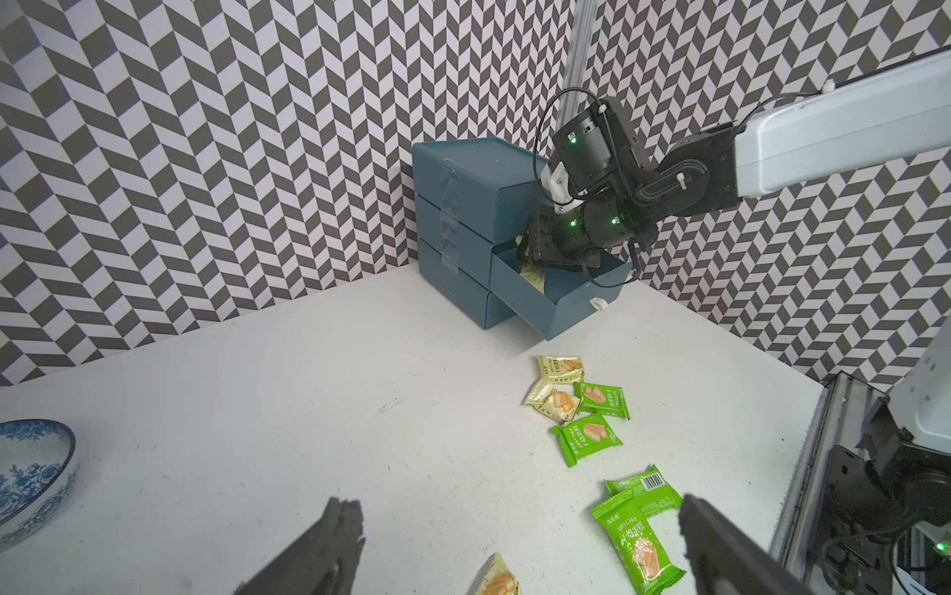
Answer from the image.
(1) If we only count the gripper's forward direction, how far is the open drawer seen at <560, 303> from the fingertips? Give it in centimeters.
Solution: Around 34.1 centimeters forward.
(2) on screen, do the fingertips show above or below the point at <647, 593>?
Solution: In the photo, the fingertips are above the point at <647, 593>.
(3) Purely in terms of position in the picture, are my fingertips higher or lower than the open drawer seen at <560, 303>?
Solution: In the picture, the fingertips appear lower than the open drawer seen at <560, 303>.
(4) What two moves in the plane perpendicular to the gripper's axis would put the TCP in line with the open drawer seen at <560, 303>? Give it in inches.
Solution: It's 3.3 inches to the right and 4.0 inches down.
